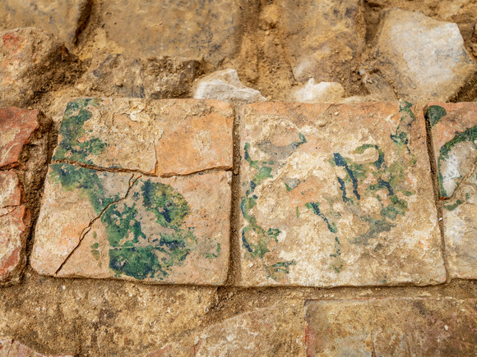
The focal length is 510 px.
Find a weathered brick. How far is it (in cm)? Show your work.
Position in the image: (337, 196)
Edge pixels: (242, 158), (439, 237)
Apparent size = sqrt((439 - 242)^2 + (237 - 158)^2) = 212 px
Real size ≈ 12.8 cm
Depth = focal length * real size / apparent size = 510 * 12.8 / 212 = 30.8 cm
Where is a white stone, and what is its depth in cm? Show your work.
Position in the image: (225, 89)
Edge pixels: (195, 83), (266, 99)
Apparent size = sqrt((266 - 195)^2 + (99 - 83)^2) = 73 px
Real size ≈ 5.1 cm
Depth = focal length * real size / apparent size = 510 * 5.1 / 73 = 35.6 cm
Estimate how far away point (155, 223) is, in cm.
30.8
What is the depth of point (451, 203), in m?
0.306
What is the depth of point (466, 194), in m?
0.306
